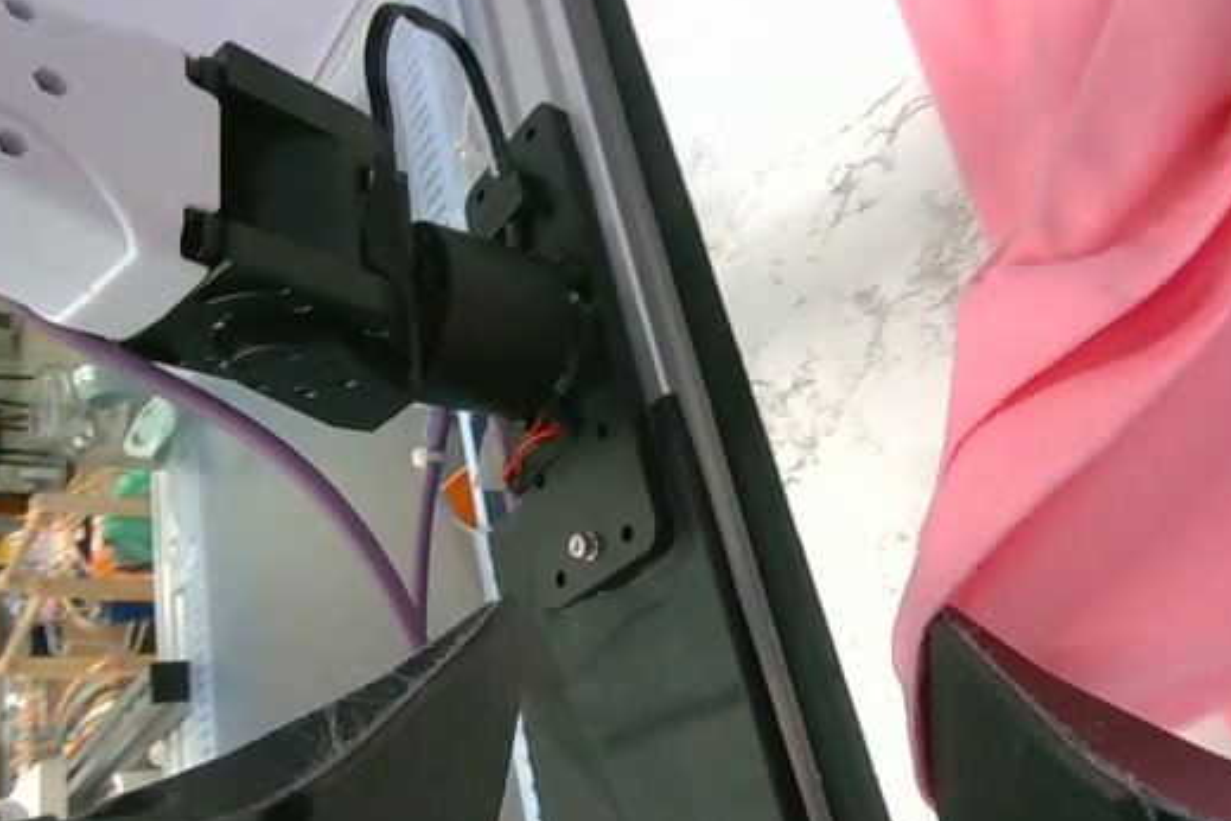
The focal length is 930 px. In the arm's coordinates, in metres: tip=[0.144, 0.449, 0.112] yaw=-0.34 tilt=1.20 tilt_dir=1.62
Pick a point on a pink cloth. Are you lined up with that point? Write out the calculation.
Pink cloth: pixel (1213, 504)
Where the gripper would land if lowered straight down: (1022, 632)
Gap right in the picture ≈ 0.055 m
Gap up in the picture ≈ 0.022 m
Picture right, in the arm's axes = (cos(yaw), sin(yaw)) = (cos(-0.34), sin(-0.34)) = (0.943, -0.333)
Picture up, in the arm's axes = (-sin(yaw), cos(yaw)) = (0.333, 0.943)
Move = gap right × picture right + gap up × picture up = 0.055 × (0.943, -0.333) + 0.022 × (0.333, 0.943) = (0.059, 0.002) m
Goal = tip + move = (0.144, 0.449) + (0.059, 0.002) = (0.203, 0.451) m
Distance to move = √(0.059² + 0.002²) = 0.059 m
Lined up (within 0.02 m)? 0.059 ≥ 0.02, so no
